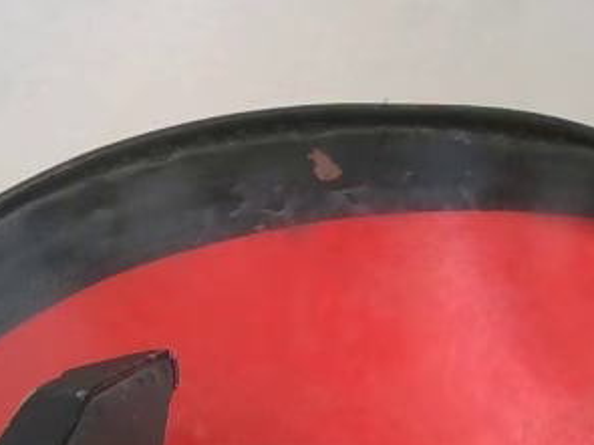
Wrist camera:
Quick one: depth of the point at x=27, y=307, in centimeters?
It's 14.4 centimeters away.
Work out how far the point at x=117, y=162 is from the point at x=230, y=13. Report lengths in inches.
I'd say 4.1 inches.
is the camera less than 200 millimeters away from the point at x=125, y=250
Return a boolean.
True
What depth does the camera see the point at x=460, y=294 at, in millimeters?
126 millimeters or so.
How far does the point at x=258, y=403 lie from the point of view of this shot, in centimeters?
It's about 11.7 centimeters away.
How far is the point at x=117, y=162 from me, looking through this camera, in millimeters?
Its depth is about 156 millimeters.
